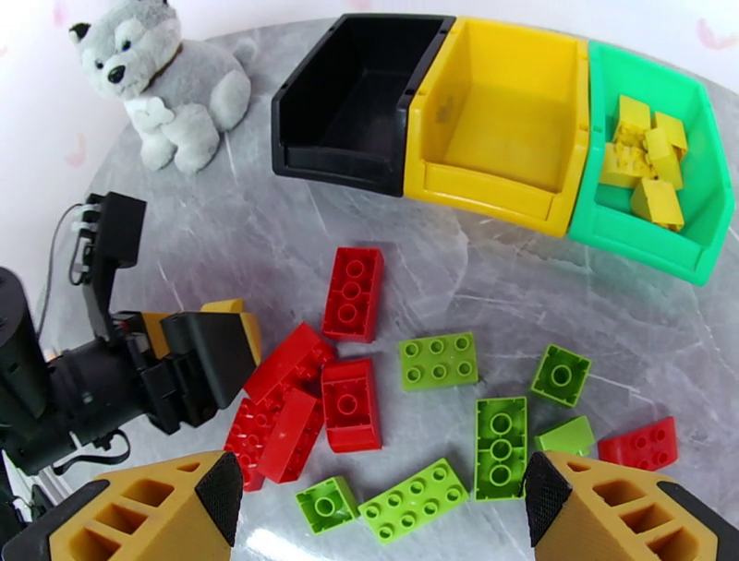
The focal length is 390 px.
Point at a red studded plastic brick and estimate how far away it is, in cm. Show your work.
Position in the image: (350, 318)
Opposite edges: (329, 290), (379, 297)
Apparent size = sqrt((379 - 329)^2 + (297 - 290)^2) = 50 px
True size ≈ 3.5 cm
Depth = focal length * true size / apparent size = 390 * 3.5 / 50 = 27.3 cm
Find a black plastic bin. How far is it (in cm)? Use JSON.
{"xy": [340, 110], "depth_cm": 36.4}
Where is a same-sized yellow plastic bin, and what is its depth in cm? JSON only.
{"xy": [499, 117], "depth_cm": 32.2}
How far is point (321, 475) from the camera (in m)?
0.243
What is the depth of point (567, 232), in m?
0.239
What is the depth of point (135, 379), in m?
0.189
